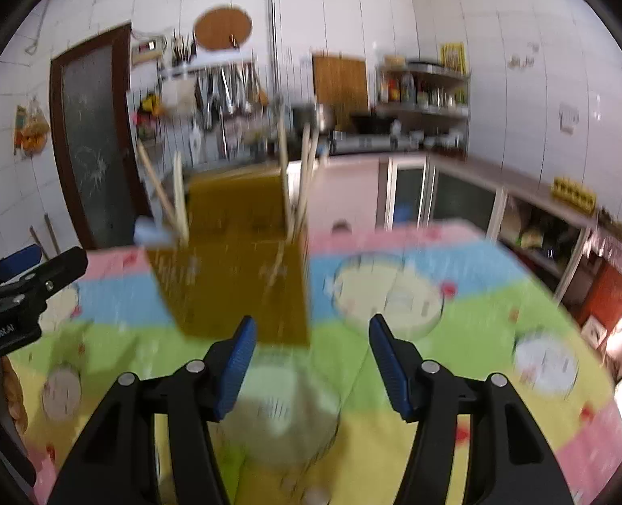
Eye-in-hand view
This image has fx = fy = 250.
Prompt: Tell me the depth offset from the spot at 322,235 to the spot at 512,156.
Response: About 79 centimeters.

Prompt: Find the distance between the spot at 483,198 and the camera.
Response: Estimated at 107 centimeters.

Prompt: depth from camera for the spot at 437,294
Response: Roughly 28 centimeters.

